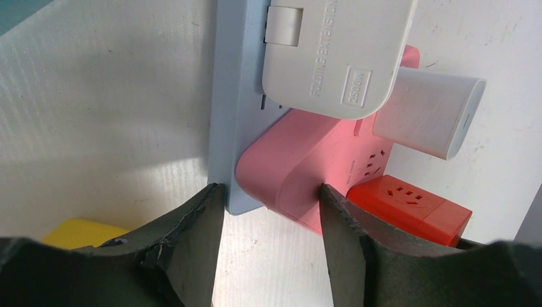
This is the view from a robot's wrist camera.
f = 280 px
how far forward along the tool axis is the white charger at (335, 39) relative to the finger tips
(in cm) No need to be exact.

3

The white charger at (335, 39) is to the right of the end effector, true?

yes

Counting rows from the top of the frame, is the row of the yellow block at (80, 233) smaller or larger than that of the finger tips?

larger

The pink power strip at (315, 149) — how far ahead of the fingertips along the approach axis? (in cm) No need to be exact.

1

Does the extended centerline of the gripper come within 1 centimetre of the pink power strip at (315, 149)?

no

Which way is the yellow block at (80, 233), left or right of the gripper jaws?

left

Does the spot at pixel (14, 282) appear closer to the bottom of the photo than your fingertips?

yes

